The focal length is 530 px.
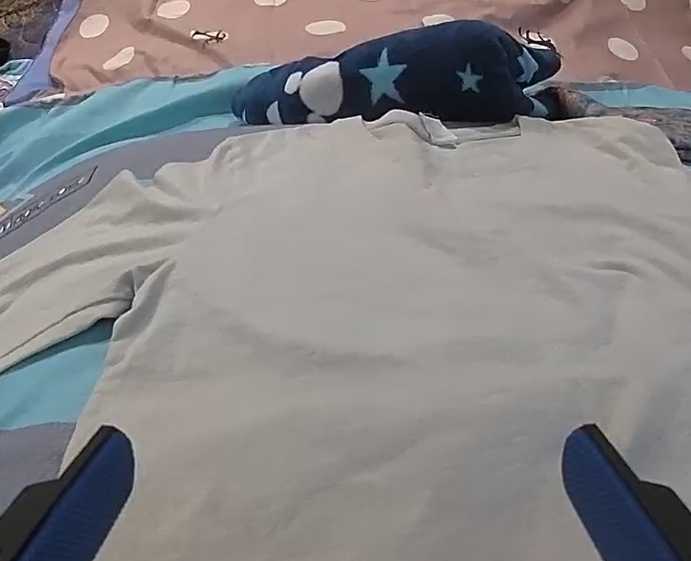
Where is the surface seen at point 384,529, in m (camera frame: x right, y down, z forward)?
(0.014, 0.088, 0.172)

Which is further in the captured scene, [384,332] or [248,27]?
[248,27]

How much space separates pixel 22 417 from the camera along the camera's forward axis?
228 millimetres

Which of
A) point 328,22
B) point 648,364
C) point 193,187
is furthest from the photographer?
point 328,22

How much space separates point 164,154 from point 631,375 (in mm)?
442

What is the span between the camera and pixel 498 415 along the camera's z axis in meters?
0.21

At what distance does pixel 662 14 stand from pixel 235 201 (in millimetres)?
1110

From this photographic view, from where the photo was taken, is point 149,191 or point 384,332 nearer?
point 384,332

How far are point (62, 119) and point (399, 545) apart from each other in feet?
2.38

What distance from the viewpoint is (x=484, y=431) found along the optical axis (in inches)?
8.01

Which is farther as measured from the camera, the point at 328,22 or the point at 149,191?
the point at 328,22

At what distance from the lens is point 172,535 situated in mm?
171

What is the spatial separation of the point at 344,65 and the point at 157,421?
0.43 meters

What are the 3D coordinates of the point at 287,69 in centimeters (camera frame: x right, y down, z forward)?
(-6.9, -25.2, 59.5)

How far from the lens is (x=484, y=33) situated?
44.8 cm

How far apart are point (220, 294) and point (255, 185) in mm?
126

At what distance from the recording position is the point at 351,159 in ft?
1.32

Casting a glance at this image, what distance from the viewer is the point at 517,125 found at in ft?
1.52

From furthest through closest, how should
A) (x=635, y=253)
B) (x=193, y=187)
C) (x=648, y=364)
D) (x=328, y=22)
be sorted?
(x=328, y=22)
(x=193, y=187)
(x=635, y=253)
(x=648, y=364)

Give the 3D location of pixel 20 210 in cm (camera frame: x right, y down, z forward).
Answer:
(-37.1, -8.0, 51.8)

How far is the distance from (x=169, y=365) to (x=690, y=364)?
0.847 feet

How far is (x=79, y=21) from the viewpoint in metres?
0.94

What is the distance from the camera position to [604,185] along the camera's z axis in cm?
36.9
